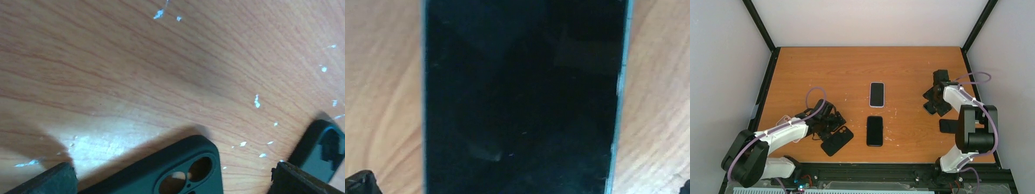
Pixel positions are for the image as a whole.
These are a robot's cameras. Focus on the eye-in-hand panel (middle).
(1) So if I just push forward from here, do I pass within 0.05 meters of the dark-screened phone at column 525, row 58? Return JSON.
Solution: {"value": true}
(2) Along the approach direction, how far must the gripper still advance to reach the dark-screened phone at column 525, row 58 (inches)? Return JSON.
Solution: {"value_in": 1.4}
